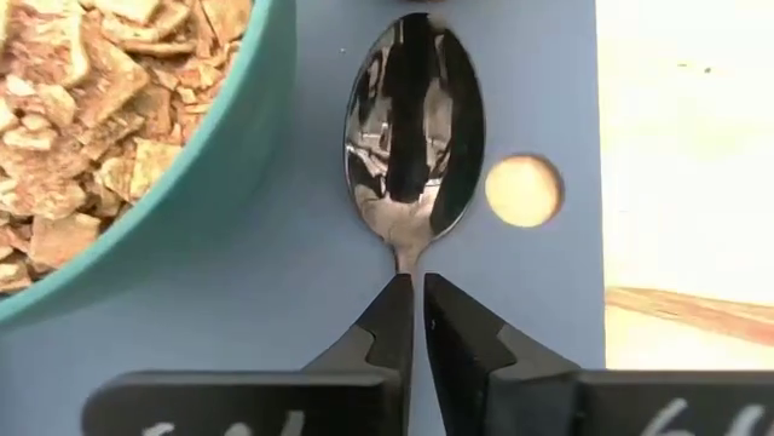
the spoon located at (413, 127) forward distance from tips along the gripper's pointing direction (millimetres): 21
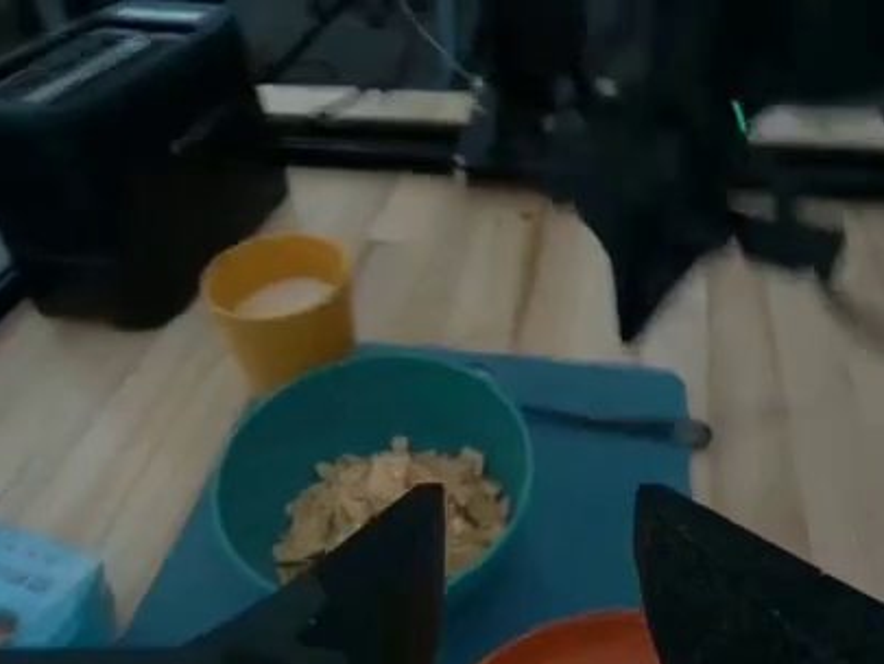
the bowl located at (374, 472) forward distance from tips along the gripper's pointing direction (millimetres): 241
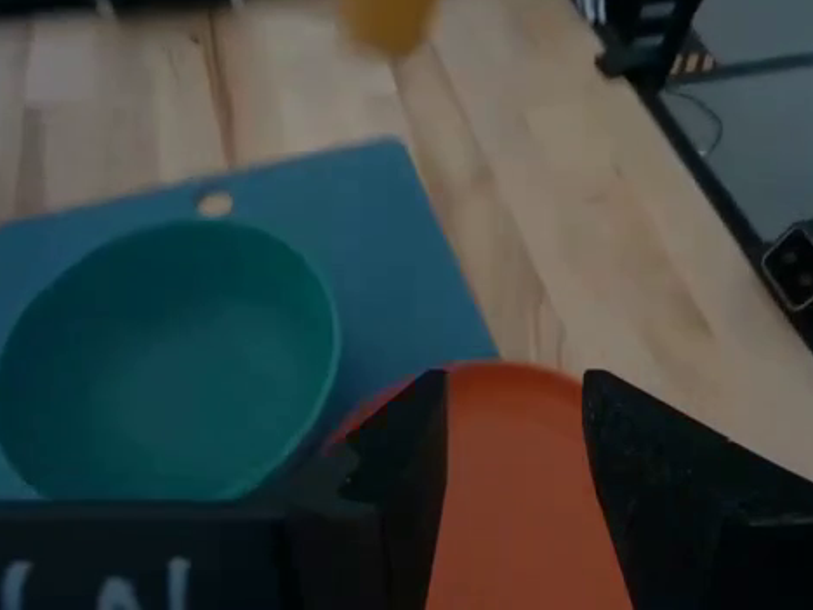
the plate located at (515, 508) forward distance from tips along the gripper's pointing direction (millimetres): 133
